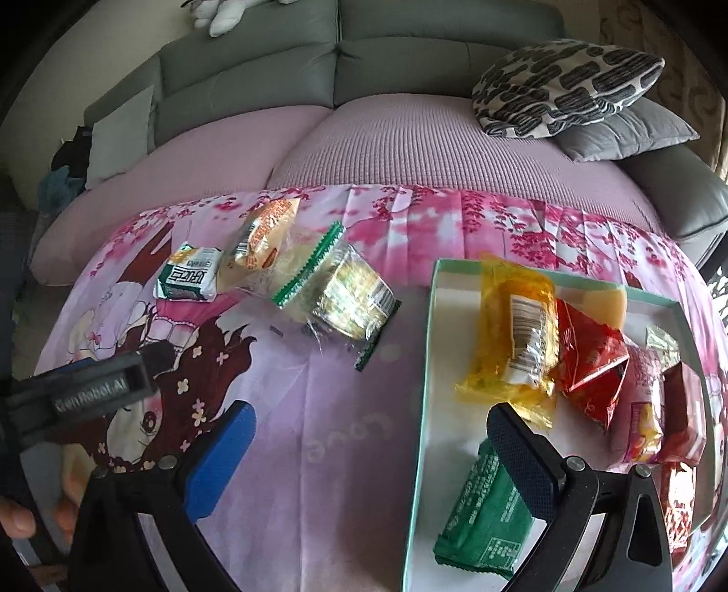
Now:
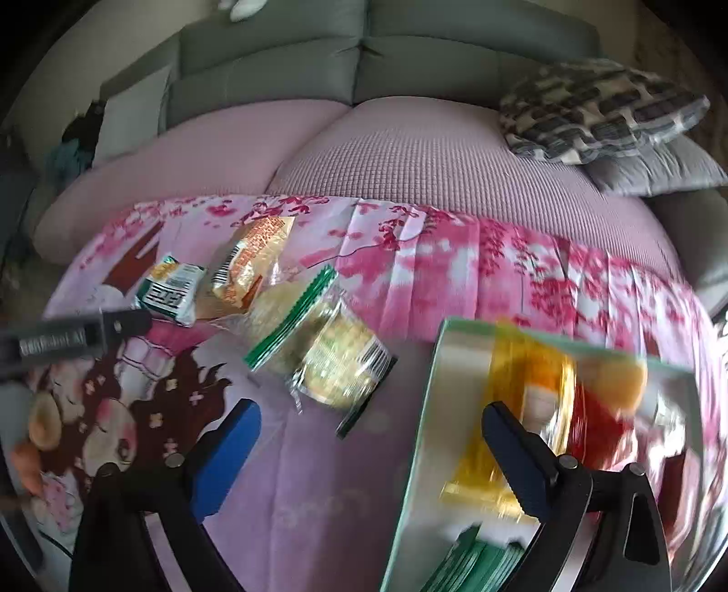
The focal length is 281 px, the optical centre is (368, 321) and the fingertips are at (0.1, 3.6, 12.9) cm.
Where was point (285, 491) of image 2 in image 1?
[311, 426]
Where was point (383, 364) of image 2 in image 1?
[390, 302]
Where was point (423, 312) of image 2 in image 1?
[419, 264]
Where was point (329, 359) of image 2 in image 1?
[344, 293]
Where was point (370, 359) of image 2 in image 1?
[378, 294]
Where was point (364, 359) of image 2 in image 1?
[373, 294]
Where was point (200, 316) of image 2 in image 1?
[221, 291]
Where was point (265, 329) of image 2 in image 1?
[288, 277]
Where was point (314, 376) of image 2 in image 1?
[333, 308]
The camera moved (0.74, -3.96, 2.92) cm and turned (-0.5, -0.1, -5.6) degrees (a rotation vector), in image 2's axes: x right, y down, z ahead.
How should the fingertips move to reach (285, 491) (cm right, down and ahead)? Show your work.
In image 1: (311, 426)
Lens distortion: too large to triangulate
Estimated depth ≈ 13.9 cm
Right of the camera ≈ -5.0 cm
Down from the camera ≈ 10.1 cm
From the fingertips = (right, down, depth) - fingertips = (-5.0, 10.1, 13.9) - (0.1, 3.6, 12.9) = (-5.1, 6.5, 1.0) cm
Is that point where the fingertips would close? no
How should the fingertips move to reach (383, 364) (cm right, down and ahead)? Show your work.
In image 1: (390, 302)
Lens distortion: small
Corrected for the turn = (390, 302) rotated by (0.5, 0.1, 5.6) degrees = (392, 302)
Disparity in y = 302 - 364 = -62 px
Pixels from centre = 302 - 321 = -19 px
Depth = (focal length · move down - pixels from centre · move ahead) / disparity = (281 · (-3.96) - (-19) · 2.92) / (-62) = (-1112.76 - (-55.48)) / (-62) = -1057.28 / (-62) = 17.1 cm
Right of the camera = (x - centre x) · depth / focal length = (383 - 368) · 17.1 / 281 = 0.9 cm
Down from the camera = (y - centre y) · depth / focal length = (364 - 321) · 17.1 / 281 = 2.6 cm
From the fingertips = (right, down, depth) - fingertips = (0.9, 2.6, 17.1) - (0.1, 3.6, 12.9) = (0.8, -1.0, 4.2) cm
Is that point where the fingertips would close? no
